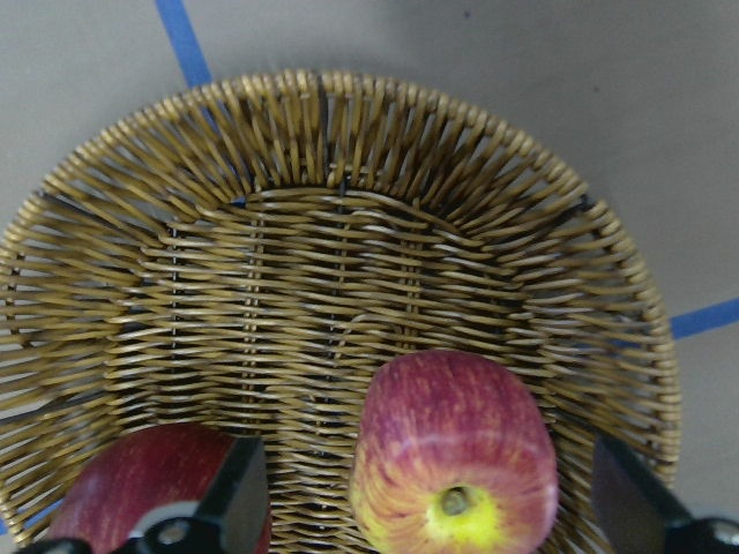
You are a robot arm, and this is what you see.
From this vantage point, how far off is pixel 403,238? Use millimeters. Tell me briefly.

From the viewpoint of this photo, pixel 403,238 is 210 millimeters away.

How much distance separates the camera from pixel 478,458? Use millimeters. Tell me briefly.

Pixel 478,458 lies at roughly 155 millimeters from the camera.

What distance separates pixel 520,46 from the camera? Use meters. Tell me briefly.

Looking through the camera, pixel 520,46 is about 0.196 meters away.

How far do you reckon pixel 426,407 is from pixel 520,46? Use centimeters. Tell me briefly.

Between pixel 426,407 and pixel 520,46, the distance is 13.3 centimeters.

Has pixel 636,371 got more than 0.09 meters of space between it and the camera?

yes

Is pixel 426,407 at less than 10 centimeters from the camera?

no

